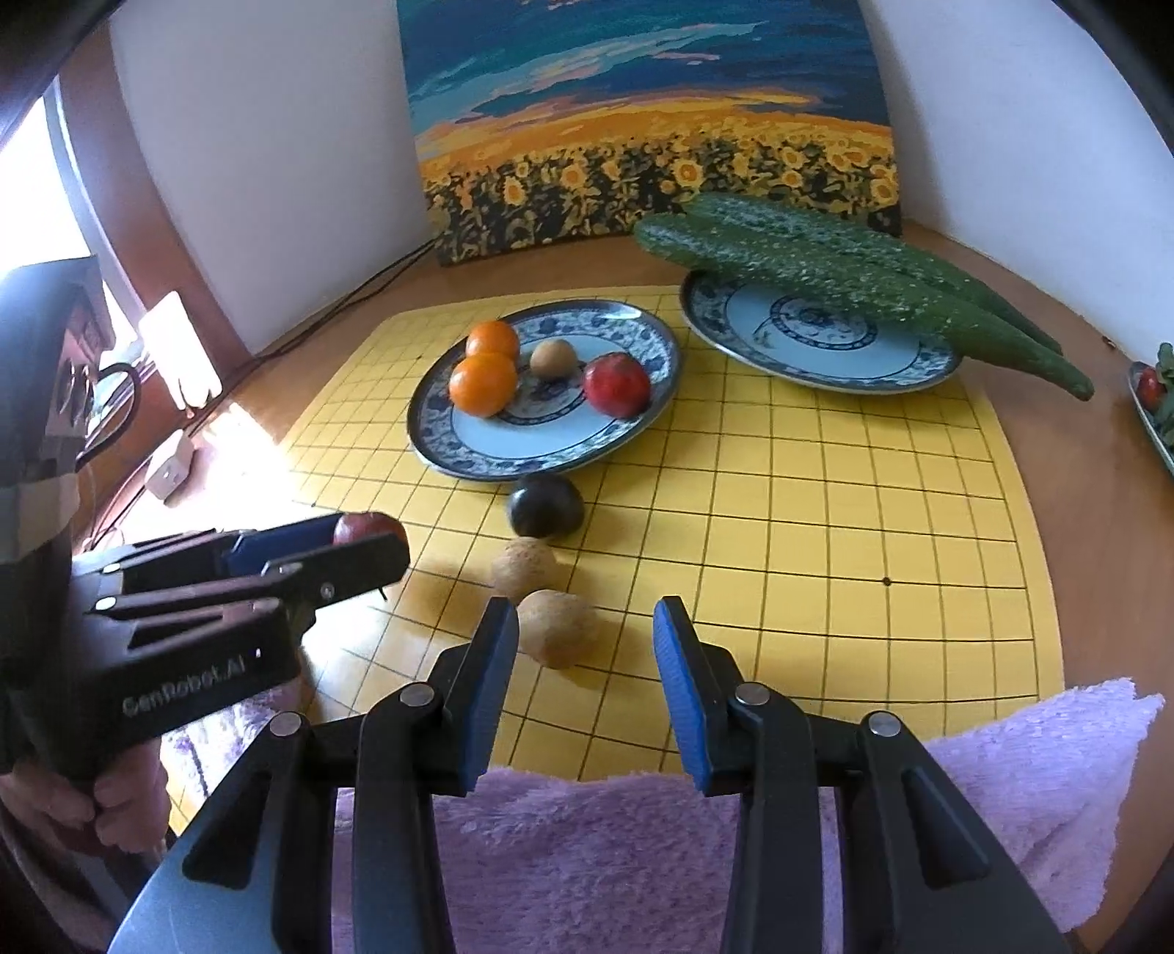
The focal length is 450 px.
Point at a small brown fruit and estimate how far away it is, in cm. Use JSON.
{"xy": [556, 624], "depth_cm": 13.4}
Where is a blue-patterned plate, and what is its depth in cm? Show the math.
Location: (548, 428)
Edges: (408, 432), (678, 349)
Size in pixels = √((678 - 408)² + (432 - 349)²) = 282 px
Actual size ≈ 14.4 cm
Distance = focal length × actual size / size in pixels = 450 × 14.4 / 282 = 23.0 cm
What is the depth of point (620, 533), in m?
0.17
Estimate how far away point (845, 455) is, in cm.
17.3
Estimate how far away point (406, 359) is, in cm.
30.5
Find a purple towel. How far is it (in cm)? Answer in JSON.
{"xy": [617, 866], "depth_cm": 8.2}
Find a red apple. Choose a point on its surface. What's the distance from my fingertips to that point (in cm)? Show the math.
Where the fingertips would meet: at (592, 617), depth ≈ 12.9 cm
Red apple: at (617, 385), depth ≈ 18.8 cm
Forward = object depth - fingertip depth = 18.8 - 12.9 = 5.9 cm
Right of the fingertips ≈ 1.1 cm
Down from the fingertips ≈ -8.2 cm
Distance = √(forward² + right² + down²) = √(5.9² + 1.1² + (-8.2)²) = 10.2 cm
